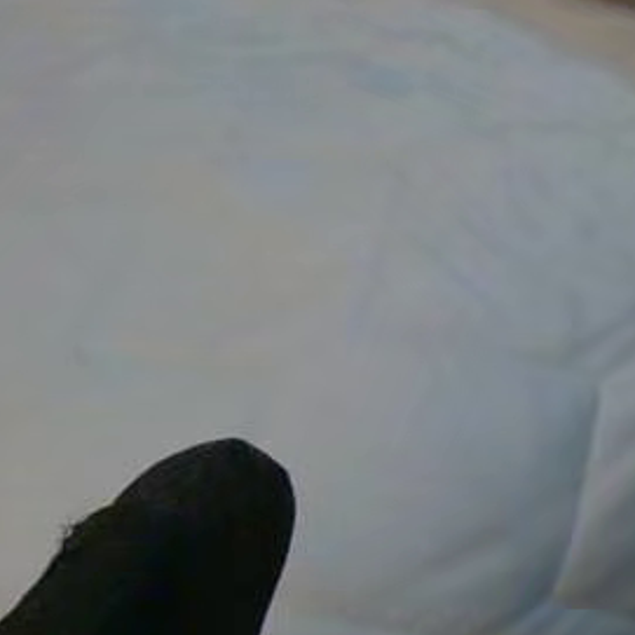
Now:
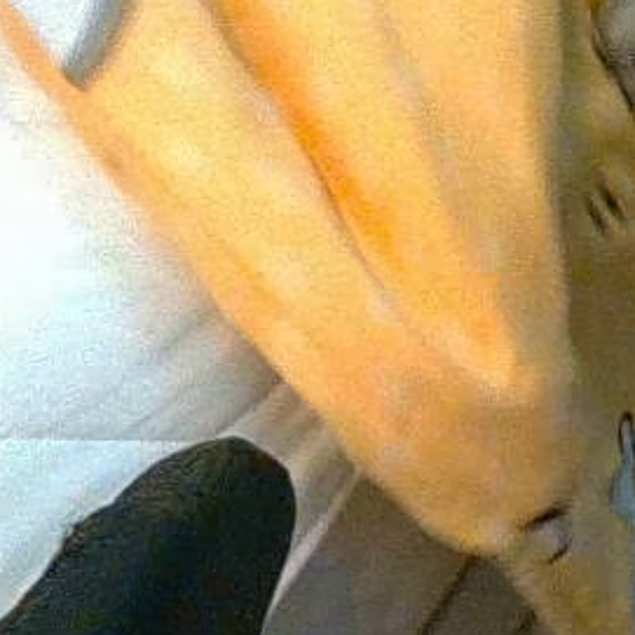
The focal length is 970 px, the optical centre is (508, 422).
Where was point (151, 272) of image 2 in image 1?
[450, 500]
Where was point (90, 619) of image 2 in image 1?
on the gripper
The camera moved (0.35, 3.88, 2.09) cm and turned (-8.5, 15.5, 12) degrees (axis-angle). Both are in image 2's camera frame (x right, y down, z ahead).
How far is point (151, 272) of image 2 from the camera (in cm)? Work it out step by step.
In image 1: (450, 500)
Lens distortion: small
Corrected for the turn = (450, 500) rotated by (8.5, -15.5, -12) degrees = (181, 396)
Parallax in y = 396 - 272 = 124 px
Pixels from centre = 396 - 422 = -26 px
Depth = (focal length × move down - pixels from centre × move ahead) / parallax = (970 × 3.88 - (-26) × 2.09) / 124 = (3763.6 - (-54.34)) / 124 = 3817.94 / 124 = 30.8 cm
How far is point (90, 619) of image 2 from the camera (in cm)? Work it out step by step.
In image 1: it moves with the camera, so can't triangulate
Estimated depth ≈ 6.8 cm
